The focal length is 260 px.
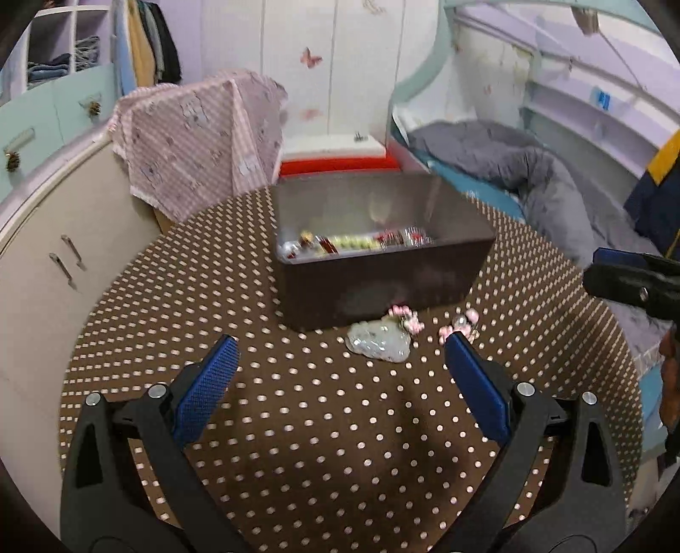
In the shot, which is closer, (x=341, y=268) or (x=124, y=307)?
(x=341, y=268)

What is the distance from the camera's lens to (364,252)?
13.7 cm

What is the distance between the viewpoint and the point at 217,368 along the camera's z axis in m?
0.089

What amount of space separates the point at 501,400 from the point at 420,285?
0.359 ft

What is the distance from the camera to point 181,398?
0.208 feet

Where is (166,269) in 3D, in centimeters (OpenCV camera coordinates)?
(-16.7, 0.6, 21.0)

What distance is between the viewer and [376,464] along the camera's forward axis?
112mm

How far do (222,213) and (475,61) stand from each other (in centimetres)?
189.9

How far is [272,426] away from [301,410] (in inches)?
0.79

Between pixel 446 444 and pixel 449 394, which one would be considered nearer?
pixel 446 444

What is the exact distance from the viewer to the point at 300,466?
110 mm

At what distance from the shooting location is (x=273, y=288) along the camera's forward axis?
0.204m

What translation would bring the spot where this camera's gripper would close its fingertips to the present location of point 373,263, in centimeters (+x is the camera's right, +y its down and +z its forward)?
(1.8, -3.5, 1.2)

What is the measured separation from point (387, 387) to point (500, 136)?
61.61 inches

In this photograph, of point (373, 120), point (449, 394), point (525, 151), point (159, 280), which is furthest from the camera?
point (373, 120)

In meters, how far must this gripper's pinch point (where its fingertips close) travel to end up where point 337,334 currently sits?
0.048

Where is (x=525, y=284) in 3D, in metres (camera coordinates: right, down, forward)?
(0.181, 0.021, 0.213)

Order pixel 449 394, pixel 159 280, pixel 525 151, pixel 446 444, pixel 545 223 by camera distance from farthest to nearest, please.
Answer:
pixel 525 151, pixel 545 223, pixel 159 280, pixel 449 394, pixel 446 444

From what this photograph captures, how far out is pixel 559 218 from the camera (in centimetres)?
59.1

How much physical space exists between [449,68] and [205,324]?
1.865 metres

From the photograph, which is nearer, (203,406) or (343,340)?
(203,406)

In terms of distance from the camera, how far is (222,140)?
0.723 metres

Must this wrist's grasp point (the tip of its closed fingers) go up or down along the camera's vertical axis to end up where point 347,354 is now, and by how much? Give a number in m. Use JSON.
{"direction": "down", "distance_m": 0.025}

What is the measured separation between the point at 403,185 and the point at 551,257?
21.6cm

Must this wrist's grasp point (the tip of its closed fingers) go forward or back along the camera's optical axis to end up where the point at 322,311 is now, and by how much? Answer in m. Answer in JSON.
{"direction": "forward", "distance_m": 0.033}

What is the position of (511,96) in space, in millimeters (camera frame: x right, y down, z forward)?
(1282, -1259, 1367)

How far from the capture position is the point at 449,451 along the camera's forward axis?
0.115 meters
